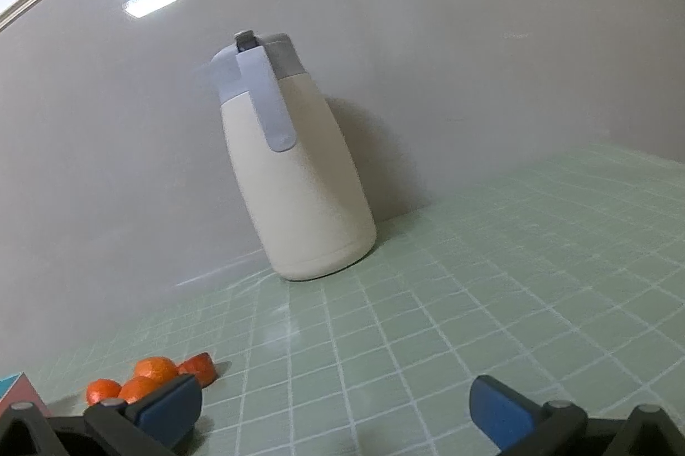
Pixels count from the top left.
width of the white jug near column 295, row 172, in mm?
Best guess: 118 mm.

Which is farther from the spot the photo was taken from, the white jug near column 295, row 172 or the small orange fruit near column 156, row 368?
The white jug, I'd say.

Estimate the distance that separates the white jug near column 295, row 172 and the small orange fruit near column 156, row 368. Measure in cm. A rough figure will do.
roughly 22 cm

